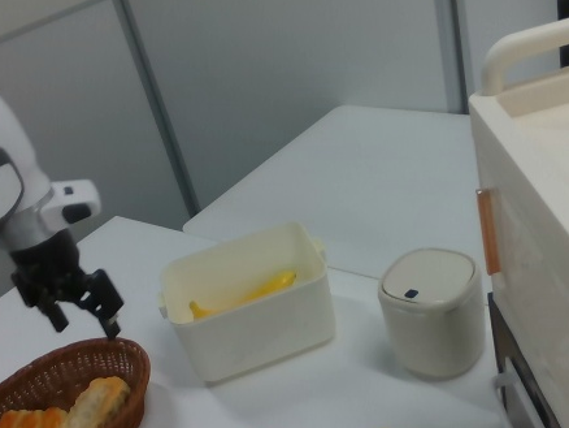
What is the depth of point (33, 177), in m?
0.92
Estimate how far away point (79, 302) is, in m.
1.00
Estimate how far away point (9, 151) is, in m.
0.88
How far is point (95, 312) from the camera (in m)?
1.01
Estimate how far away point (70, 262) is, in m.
0.98
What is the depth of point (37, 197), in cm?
92.2
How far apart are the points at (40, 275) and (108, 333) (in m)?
0.12
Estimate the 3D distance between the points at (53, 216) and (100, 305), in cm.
12.9
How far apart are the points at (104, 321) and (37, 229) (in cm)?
16.0
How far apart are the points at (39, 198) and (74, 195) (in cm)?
4.2
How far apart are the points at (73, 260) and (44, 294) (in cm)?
7.1
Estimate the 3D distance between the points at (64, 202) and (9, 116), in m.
0.12
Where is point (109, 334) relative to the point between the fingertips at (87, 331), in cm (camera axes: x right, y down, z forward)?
3.9, 0.2, -3.4
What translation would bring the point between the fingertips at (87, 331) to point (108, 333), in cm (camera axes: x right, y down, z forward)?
3.8, 0.0, -3.6
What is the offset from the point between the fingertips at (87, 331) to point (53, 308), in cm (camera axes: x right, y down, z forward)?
-4.6, -3.0, 0.1
